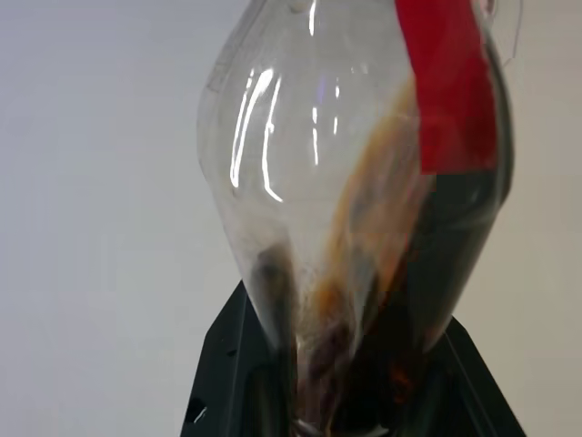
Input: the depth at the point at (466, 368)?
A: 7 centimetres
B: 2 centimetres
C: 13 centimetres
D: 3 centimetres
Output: A: 7 centimetres
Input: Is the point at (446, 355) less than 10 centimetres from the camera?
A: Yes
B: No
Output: A: Yes
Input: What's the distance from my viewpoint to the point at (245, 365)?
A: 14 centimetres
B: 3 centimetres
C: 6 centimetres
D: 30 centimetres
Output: C: 6 centimetres
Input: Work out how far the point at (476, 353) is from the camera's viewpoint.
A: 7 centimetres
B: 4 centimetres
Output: A: 7 centimetres
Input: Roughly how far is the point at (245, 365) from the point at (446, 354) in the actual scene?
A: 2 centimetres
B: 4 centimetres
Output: B: 4 centimetres
